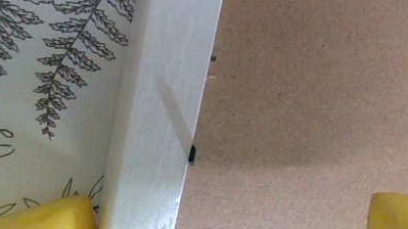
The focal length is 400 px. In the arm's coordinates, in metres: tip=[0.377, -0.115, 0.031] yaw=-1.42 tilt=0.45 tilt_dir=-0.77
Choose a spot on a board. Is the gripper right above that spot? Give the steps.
Board: at (387, 25)
Where the gripper would land: (213, 184)
Error right in the image ≈ 0.053 m
Error up in the image ≈ 0.041 m
Image right, in the arm's axes = (cos(yaw), sin(yaw)) = (cos(-1.42), sin(-1.42)) = (0.150, -0.989)
Image up, in the arm's axes = (-sin(yaw), cos(yaw)) = (0.989, 0.150)
Move = error right * image right + error up * image up = 0.053 * (0.150, -0.989) + 0.041 * (0.989, 0.150) = (0.048, -0.046) m
Goal = tip + move = (0.377, -0.115) + (0.048, -0.046) = (0.425, -0.161) m
Length of the move = sqrt(0.048^2 + (-0.046)^2) = 0.066 m
Lined up (within 0.02 m)? 0.066 >= 0.02, so no
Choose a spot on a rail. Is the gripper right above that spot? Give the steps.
Rail: at (173, 77)
Where the gripper would land: (213, 184)
Error right in the image ≈ -0.010 m
Error up in the image ≈ 0.032 m
Image right, in the arm's axes = (cos(yaw), sin(yaw)) = (cos(-1.42), sin(-1.42)) = (0.150, -0.989)
Image up, in the arm's axes = (-sin(yaw), cos(yaw)) = (0.989, 0.150)
Move = error right * image right + error up * image up = -0.010 * (0.150, -0.989) + 0.032 * (0.989, 0.150) = (0.030, 0.015) m
Goal = tip + move = (0.377, -0.115) + (0.030, 0.015) = (0.407, -0.100) m
Length of the move = sqrt(0.030^2 + 0.015^2) = 0.034 m
Lined up (within 0.02 m)? 0.034 >= 0.02, so no
